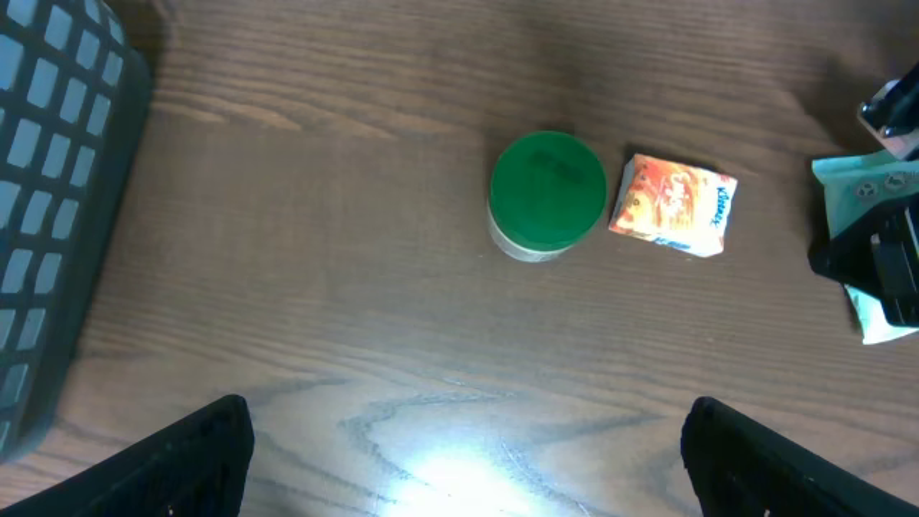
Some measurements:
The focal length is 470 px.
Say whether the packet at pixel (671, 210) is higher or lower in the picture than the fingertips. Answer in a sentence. In the picture, the packet at pixel (671, 210) appears higher than the fingertips.
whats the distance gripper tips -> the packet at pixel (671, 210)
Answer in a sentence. Measured at the fingertips, my distance to the packet at pixel (671, 210) is 26.3 centimetres.
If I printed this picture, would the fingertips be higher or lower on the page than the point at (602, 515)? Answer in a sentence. The fingertips are higher in the picture.
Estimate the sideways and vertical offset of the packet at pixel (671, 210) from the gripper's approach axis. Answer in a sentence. In the gripper's frame, pointing the fingers straight at the packet at pixel (671, 210) calls for a shift of 13.8 centimetres right and 3.5 centimetres down.
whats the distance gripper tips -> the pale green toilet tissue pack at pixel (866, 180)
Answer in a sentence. Measured at the fingertips, my distance to the pale green toilet tissue pack at pixel (866, 180) is 35.8 centimetres.
